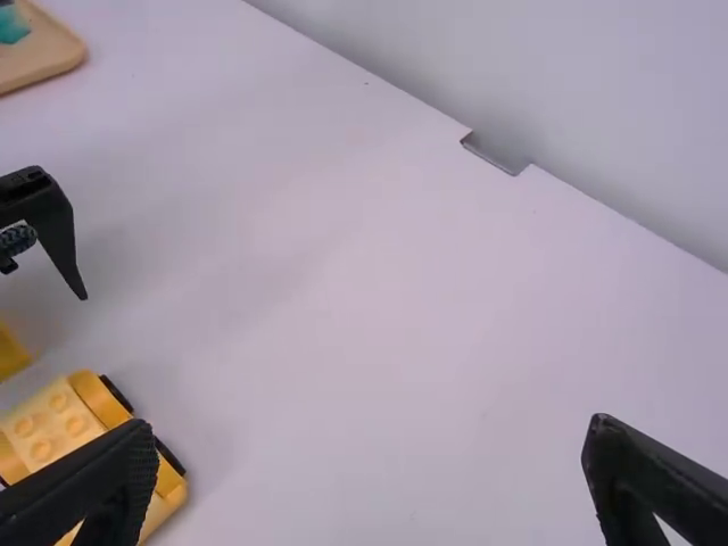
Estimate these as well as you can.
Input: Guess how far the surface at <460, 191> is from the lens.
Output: The camera is 0.389 m from the surface at <460, 191>.
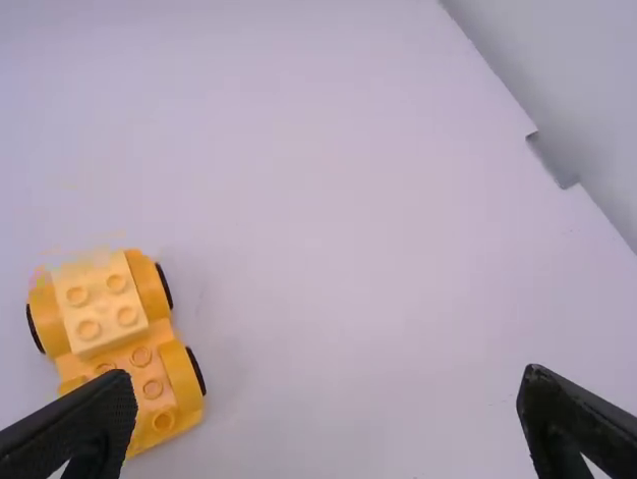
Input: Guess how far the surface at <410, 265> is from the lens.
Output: The camera is 0.287 m from the surface at <410, 265>.
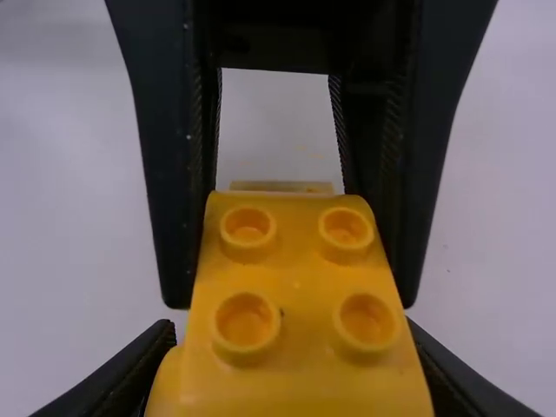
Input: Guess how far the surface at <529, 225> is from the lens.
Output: The camera is 0.144 m from the surface at <529, 225>.
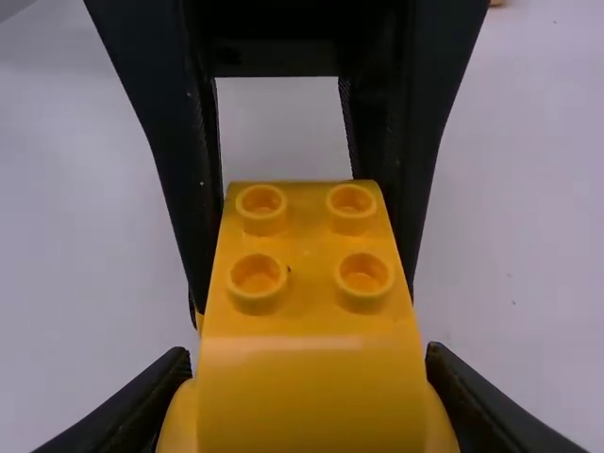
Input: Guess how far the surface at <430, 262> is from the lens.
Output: The camera is 0.139 m from the surface at <430, 262>.
